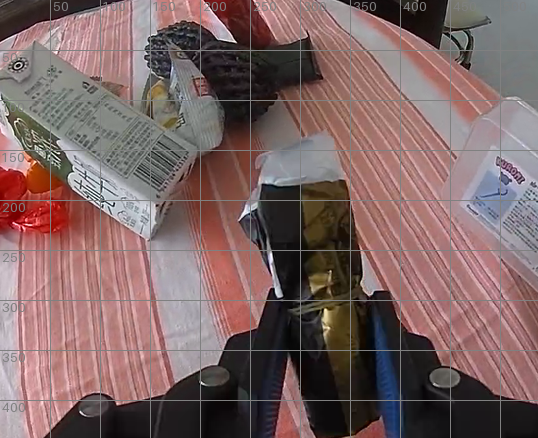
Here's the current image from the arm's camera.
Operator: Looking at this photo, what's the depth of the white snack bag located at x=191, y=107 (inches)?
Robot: 8.2 inches
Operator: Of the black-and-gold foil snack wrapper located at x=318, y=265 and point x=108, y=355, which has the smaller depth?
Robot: the black-and-gold foil snack wrapper located at x=318, y=265
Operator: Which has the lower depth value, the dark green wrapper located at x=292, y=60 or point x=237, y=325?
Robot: point x=237, y=325
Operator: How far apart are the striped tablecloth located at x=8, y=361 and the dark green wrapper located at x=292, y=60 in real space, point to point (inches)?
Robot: 10.6 inches
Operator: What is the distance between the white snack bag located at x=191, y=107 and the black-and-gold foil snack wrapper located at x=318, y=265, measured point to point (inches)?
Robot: 5.5 inches
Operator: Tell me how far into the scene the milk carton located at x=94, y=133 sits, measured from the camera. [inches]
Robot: 6.7 inches
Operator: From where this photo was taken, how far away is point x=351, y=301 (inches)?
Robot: 4.0 inches
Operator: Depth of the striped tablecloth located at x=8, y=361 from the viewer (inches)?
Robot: 6.7 inches
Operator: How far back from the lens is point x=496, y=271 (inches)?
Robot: 7.2 inches
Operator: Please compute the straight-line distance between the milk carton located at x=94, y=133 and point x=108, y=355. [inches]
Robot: 4.1 inches
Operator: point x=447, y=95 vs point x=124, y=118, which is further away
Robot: point x=447, y=95
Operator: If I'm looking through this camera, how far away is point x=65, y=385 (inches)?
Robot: 6.4 inches
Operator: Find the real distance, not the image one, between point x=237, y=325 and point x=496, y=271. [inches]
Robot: 5.3 inches
